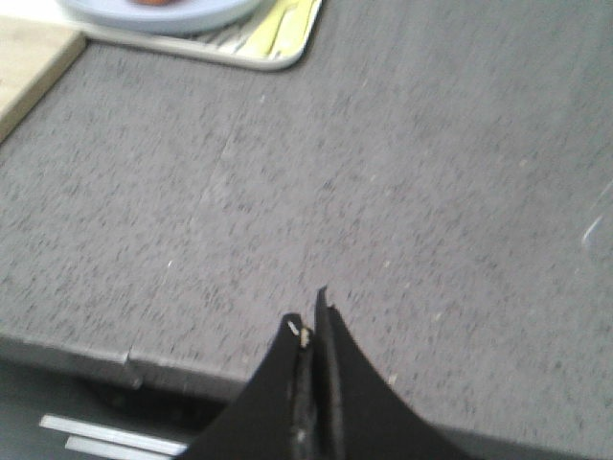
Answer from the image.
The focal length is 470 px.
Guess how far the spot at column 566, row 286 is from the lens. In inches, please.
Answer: I'd say 11.6 in.
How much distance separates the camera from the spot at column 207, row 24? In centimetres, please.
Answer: Maybe 42.4 cm.
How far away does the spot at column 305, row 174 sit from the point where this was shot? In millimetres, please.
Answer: I'd say 340 mm.
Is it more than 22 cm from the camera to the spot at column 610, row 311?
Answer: yes
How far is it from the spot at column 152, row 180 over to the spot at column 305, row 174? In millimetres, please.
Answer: The distance is about 107 mm.
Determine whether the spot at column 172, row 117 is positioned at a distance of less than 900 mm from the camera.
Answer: yes
